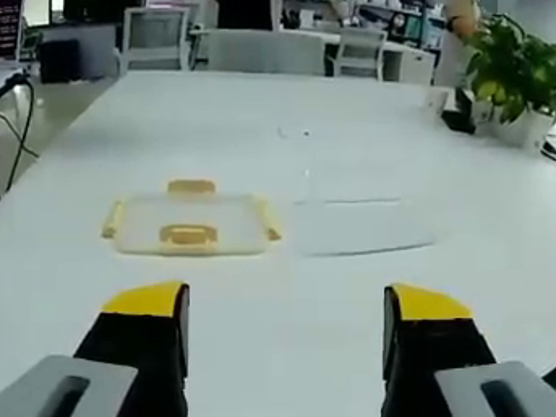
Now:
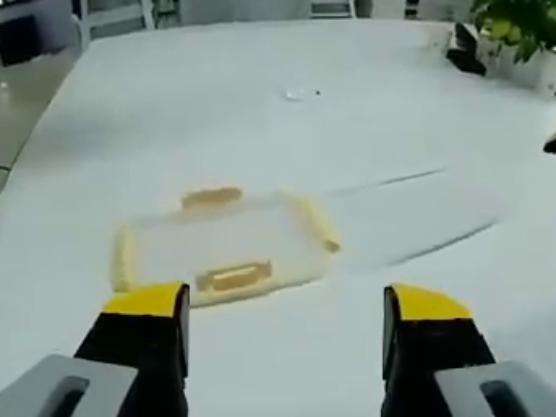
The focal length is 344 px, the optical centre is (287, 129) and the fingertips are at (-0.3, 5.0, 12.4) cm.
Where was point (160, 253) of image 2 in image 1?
[143, 218]
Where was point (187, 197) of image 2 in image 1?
[172, 182]
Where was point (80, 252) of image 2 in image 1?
[83, 212]
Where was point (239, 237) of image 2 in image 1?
[203, 215]
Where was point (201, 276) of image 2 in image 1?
[163, 228]
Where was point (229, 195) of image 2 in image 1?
[205, 187]
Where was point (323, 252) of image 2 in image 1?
[264, 238]
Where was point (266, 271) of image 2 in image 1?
[213, 236]
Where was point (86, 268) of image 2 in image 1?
[85, 222]
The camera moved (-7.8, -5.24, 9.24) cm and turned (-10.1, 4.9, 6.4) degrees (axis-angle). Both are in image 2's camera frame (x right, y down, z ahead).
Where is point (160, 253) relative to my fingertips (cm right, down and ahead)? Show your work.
Match in image 1: (143, 218)
Lens distortion: large, but it has little effect on this depth
Without the rotation = (143, 218) rotated by (10.1, -4.9, -6.4) degrees = (120, 175)
Shift in y = 175 − 253 = -78 px
Pixels from centre = 175 − 129 = 46 px
Depth = (focal length × move down − pixels from centre × move ahead) / shift = (344 × (-5.24) − 46 × 9.24) / (-78) = (-1802.56 − 425.04) / (-78) = -2227.6 / (-78) = 28.6 cm
Right of the camera ≈ -11.6 cm
Down from the camera ≈ 11.3 cm
Offset = (right, down, depth) − fingertips = (-11.6, 11.3, 28.6) − (-0.3, 5.0, 12.4) = (-11.3, 6.3, 16.2) cm
Between the fingers? no
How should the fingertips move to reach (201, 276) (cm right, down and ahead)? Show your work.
Match in image 1: (163, 228)
Lens distortion: large, but it has little effect on this depth
Without the rotation = (163, 228) rotated by (10.1, -4.9, -6.4) degrees = (143, 182)
Shift in y = 182 − 276 = -94 px
Pixels from centre = 182 − 129 = 53 px
Depth = (focal length × move down − pixels from centre × move ahead) / shift = (344 × (-5.24) − 53 × 9.24) / (-94) = (-1802.56 − 489.72) / (-94) = -2292.28 / (-94) = 24.4 cm
Right of the camera ≈ -6.6 cm
Down from the camera ≈ 11.4 cm
Offset = (right, down, depth) − fingertips = (-6.6, 11.4, 24.4) − (-0.3, 5.0, 12.4) = (-6.3, 6.4, 12.0) cm
Between the fingers? no
